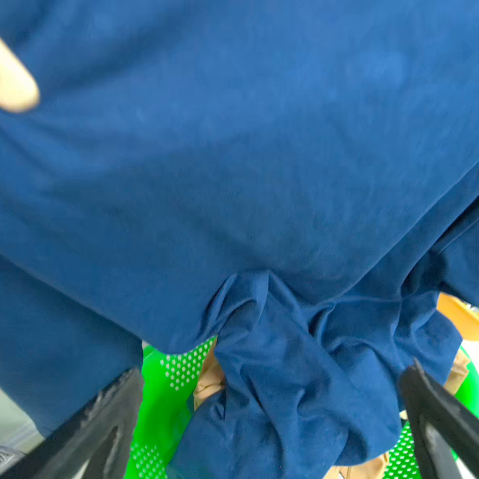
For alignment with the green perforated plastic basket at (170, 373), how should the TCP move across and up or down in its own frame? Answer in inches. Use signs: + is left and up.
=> (+4.7, -7.2)
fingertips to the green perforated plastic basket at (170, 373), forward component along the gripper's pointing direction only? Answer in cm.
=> 14.2
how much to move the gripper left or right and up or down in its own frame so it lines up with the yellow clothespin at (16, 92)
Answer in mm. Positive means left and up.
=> (+73, +87)
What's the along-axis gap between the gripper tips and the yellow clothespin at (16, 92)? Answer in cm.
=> 2.1
